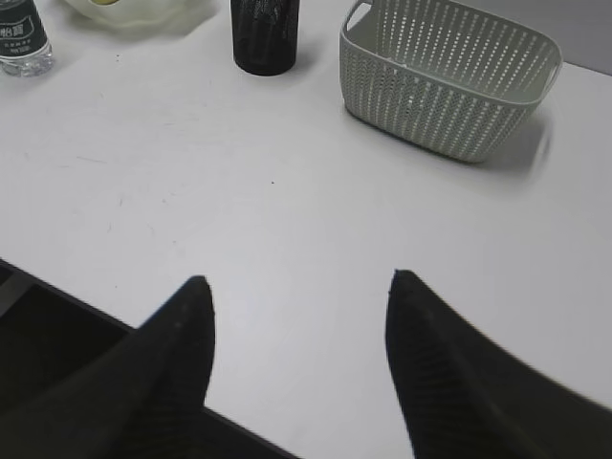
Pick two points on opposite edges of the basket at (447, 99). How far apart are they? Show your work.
Physical span ≈ 19.1 cm
Edges: (340, 35), (534, 109)
Span in the image = sqrt((534 - 340)^2 + (109 - 35)^2) = 208 px
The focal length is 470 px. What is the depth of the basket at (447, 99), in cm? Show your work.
Depth = focal length * physical span / span in the image = 470 * 19.1 / 208 = 43.2 cm
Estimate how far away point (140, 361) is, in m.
0.079
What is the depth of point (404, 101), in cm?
45.7
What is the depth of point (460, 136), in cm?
45.7
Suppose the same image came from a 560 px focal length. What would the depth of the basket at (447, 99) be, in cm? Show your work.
Depth = focal length * physical span / span in the image = 560 * 19.1 / 208 = 51.4 cm
